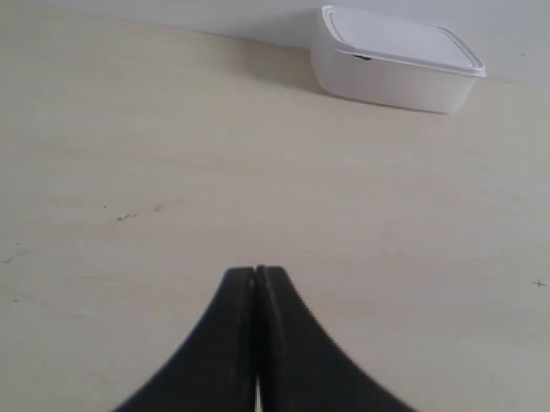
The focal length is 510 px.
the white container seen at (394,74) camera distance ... 22 inches
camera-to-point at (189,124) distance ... 19 inches
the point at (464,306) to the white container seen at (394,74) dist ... 11 inches
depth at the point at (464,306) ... 15 inches
